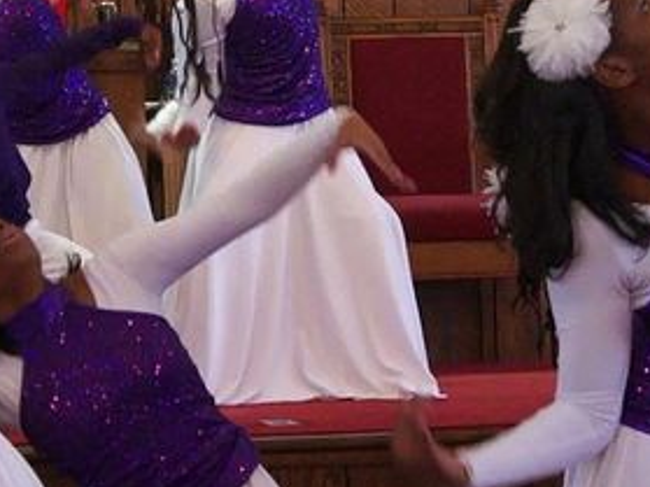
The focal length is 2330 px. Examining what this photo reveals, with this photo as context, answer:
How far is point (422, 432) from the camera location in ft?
10.1

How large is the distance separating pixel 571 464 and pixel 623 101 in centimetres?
51

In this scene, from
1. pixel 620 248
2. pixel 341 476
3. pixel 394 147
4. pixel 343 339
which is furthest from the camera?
pixel 394 147

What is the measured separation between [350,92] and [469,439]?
317 cm

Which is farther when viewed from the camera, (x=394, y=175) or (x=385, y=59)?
(x=385, y=59)

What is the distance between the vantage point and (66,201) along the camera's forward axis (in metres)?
6.09

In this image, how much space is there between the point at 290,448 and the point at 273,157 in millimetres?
1292

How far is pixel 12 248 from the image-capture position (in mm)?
3597

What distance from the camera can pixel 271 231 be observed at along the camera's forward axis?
6068 millimetres

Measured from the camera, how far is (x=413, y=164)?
770 cm

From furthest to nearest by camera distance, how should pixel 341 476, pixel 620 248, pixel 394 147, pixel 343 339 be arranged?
pixel 394 147, pixel 343 339, pixel 341 476, pixel 620 248

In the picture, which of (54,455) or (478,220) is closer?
(54,455)

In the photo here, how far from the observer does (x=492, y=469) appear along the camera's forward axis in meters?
3.18

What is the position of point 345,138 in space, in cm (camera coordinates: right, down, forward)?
(3, -15, 333)

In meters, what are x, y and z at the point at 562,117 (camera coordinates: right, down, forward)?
(0.33, -0.17, 3.23)

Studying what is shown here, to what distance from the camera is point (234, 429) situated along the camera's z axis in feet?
12.4

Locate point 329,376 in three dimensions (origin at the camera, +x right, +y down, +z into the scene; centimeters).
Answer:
(1, 35, 607)

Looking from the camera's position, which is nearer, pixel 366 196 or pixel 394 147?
pixel 366 196

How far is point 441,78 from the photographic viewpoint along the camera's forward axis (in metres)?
7.78

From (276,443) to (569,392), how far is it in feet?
4.83

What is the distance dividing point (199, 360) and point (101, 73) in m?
1.32

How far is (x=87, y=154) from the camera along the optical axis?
242 inches

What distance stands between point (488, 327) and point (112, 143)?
1.68 m
